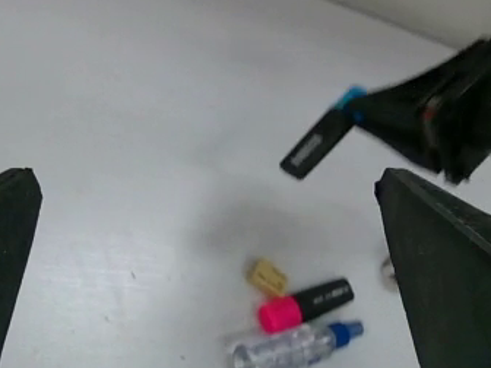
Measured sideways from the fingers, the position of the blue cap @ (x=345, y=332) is 10.5 cm to the right.
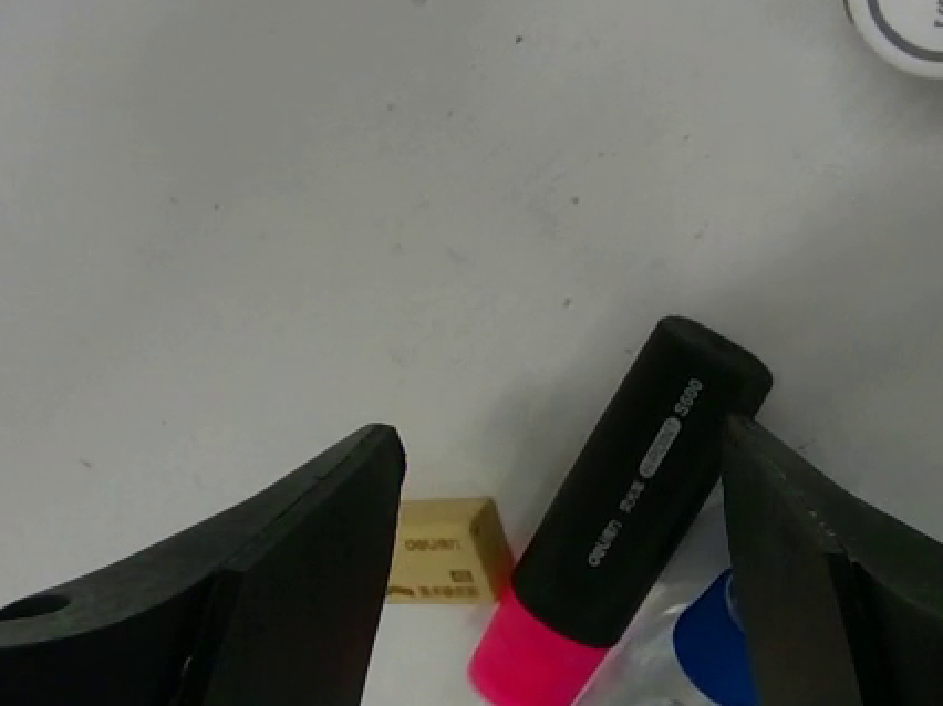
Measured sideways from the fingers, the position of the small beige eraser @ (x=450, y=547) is 2.6 cm to the left.
